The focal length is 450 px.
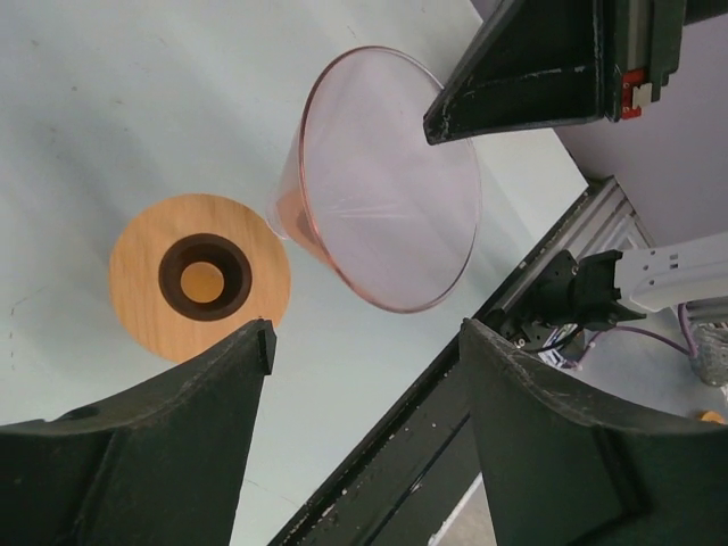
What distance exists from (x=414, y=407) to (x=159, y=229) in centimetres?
35.1

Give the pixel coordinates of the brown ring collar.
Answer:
(199, 276)

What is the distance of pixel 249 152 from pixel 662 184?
672 millimetres

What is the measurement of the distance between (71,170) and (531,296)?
22.25 inches

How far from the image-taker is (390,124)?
223mm

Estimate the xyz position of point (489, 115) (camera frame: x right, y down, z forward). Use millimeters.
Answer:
(60, -79, 217)

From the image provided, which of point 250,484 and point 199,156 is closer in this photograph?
point 250,484

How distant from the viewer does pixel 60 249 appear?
38.9 centimetres

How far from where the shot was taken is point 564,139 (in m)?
0.80

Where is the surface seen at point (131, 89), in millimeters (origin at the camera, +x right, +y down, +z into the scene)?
(-238, -188, 442)

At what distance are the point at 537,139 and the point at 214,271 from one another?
0.59 metres

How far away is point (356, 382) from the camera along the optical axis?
1.624 feet

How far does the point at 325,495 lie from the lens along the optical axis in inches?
17.97

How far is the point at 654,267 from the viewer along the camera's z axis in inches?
18.54

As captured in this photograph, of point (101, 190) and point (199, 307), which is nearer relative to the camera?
point (199, 307)

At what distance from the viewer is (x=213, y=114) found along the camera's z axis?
1.563ft

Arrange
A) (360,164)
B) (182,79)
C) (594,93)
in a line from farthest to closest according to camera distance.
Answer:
(182,79), (360,164), (594,93)

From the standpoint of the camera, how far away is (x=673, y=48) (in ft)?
0.56
